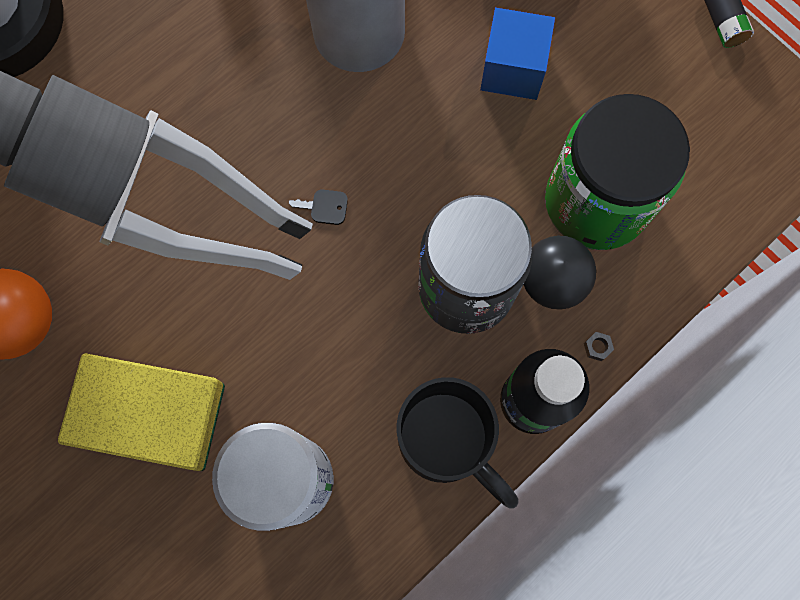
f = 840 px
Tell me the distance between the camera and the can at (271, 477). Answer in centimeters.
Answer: 51.9 centimeters.
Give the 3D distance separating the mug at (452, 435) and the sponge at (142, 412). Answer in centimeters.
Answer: About 23.3 centimeters, straight-line.
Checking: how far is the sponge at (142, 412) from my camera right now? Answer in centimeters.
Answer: Maybe 62.2 centimeters.
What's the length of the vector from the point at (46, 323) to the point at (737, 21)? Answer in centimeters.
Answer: ~60.6 centimeters
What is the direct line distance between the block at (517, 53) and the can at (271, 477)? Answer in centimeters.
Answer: Roughly 38.1 centimeters in a straight line.
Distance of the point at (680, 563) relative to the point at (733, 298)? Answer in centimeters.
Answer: Approximately 76.6 centimeters.
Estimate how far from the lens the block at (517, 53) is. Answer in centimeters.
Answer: About 66.6 centimeters from the camera.
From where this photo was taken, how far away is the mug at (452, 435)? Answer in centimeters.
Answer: Somewhere near 64.1 centimeters.
